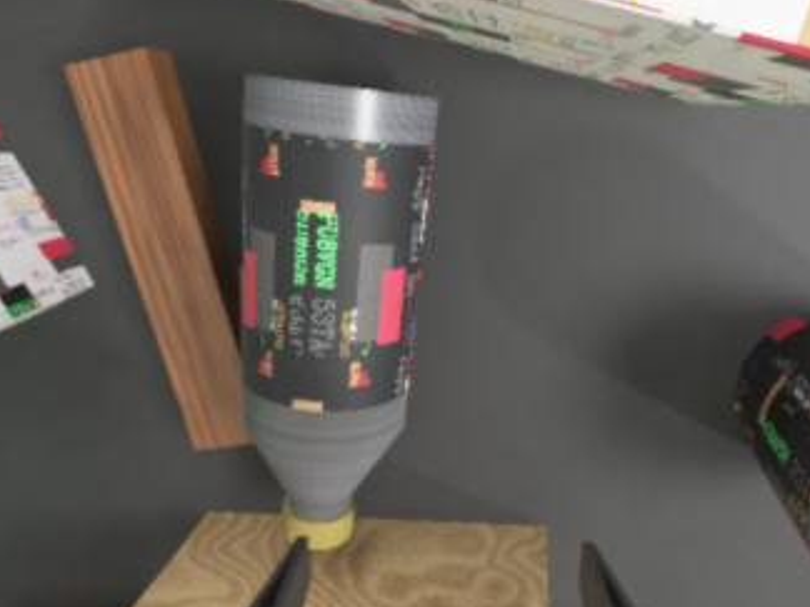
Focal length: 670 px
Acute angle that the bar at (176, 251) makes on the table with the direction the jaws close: 78 deg
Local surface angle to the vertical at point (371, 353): 47 deg
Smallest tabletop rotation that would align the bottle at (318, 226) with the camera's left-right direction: 84 deg
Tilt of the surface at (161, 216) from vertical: 90 deg
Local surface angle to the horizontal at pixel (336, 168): 13 deg
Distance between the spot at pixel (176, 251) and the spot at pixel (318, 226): 92 millimetres
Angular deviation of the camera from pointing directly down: 19 deg
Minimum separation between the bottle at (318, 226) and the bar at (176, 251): 8 millimetres
